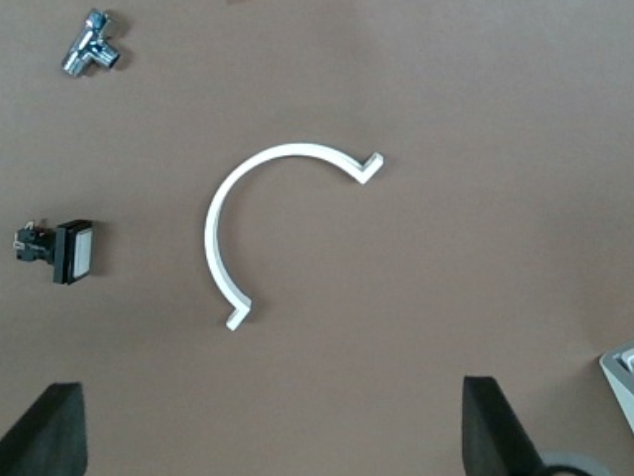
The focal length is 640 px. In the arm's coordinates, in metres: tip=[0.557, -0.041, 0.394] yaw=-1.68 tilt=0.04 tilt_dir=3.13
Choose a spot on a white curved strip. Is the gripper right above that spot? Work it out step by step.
White curved strip: pixel (362, 172)
Where the gripper would land: (304, 165)
Gap right in the image: about 0.050 m
Gap up in the image: about -0.005 m
Image right, in the arm's axes = (cos(yaw), sin(yaw)) = (cos(-1.68), sin(-1.68)) = (-0.109, -0.994)
Image up, in the arm's axes = (-sin(yaw), cos(yaw)) = (0.994, -0.109)
Move = gap right * image right + gap up * image up = 0.050 * (-0.109, -0.994) + (-0.005) * (0.994, -0.109) = (-0.010, -0.049) m
Target = tip + move = (0.557, -0.041) + (-0.010, -0.049) = (0.547, -0.090) m
Length of the move = sqrt((-0.010)^2 + (-0.049)^2) = 0.050 m
Lined up (within 0.02 m)? 0.050 >= 0.02, so no
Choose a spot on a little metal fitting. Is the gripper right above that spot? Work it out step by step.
Little metal fitting: pixel (89, 48)
Where the gripper would land: (304, 165)
Gap right in the image: about -0.177 m
Gap up in the image: about 0.104 m
Image right, in the arm's axes = (cos(yaw), sin(yaw)) = (cos(-1.68), sin(-1.68)) = (-0.109, -0.994)
Image up, in the arm's axes = (-sin(yaw), cos(yaw)) = (0.994, -0.109)
Move = gap right * image right + gap up * image up = -0.177 * (-0.109, -0.994) + 0.104 * (0.994, -0.109) = (0.123, 0.165) m
Target = tip + move = (0.557, -0.041) + (0.123, 0.165) = (0.680, 0.124) m
Length of the move = sqrt(0.123^2 + 0.165^2) = 0.206 m
Lined up (within 0.02 m)? 0.206 >= 0.02, so no
